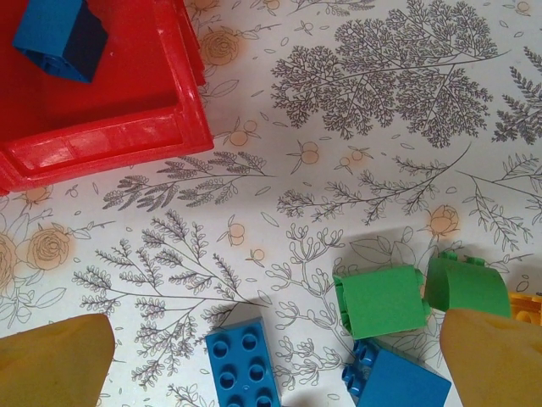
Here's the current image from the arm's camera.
Estimate the distance between the camera and the blue lego at column 61, row 36. [inches] -> roughly 8 inches
Could you tell me whether the green lego at column 381, row 303 would fit into a gap 0.5 inches wide? Reply YES or NO. -> NO
What's the straight distance from the green lego at column 381, row 303 over to the blue block at column 241, row 366 in inches? -> roughly 3 inches
